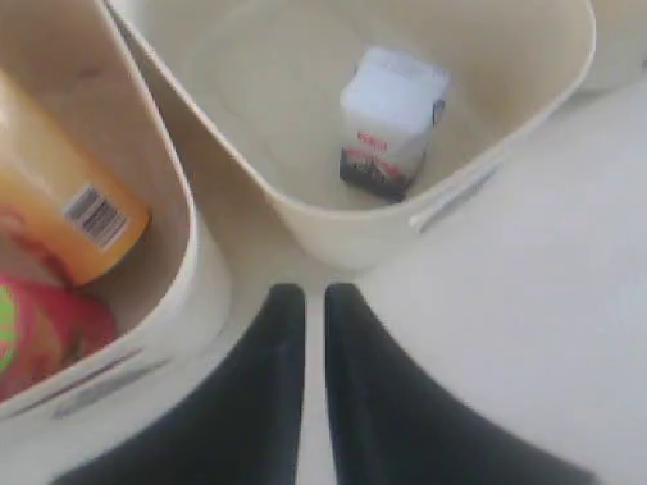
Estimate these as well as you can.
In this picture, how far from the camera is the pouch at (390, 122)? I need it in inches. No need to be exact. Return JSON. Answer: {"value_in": 13}
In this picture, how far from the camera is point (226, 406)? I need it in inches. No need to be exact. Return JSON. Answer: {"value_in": 3}
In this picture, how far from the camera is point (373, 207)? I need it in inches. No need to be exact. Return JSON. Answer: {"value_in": 16}
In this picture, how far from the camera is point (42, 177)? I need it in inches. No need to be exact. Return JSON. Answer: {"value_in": 13}
